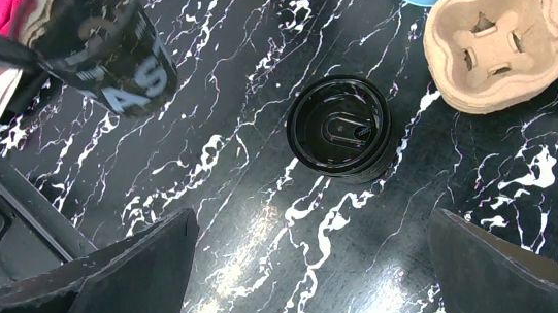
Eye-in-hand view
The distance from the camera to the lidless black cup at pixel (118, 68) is 264 mm.
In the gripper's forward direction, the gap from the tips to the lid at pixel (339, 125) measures 176 mm.
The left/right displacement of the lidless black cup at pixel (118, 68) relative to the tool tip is 127 mm left.
